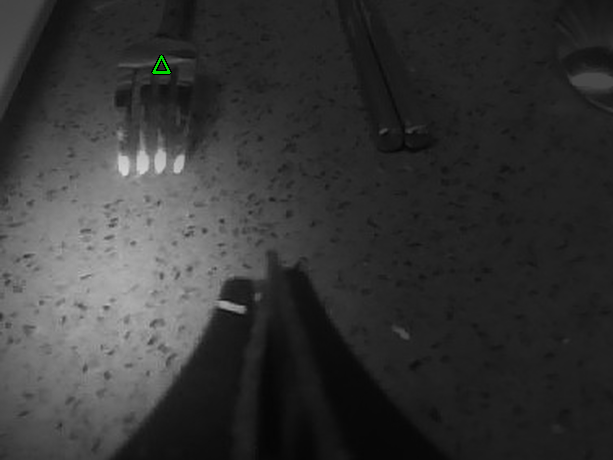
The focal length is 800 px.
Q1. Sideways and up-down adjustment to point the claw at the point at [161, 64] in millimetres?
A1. Left: 31 millimeters, then up: 4 millimeters.

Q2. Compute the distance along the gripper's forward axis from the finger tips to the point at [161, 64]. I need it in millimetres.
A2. 126 millimeters.

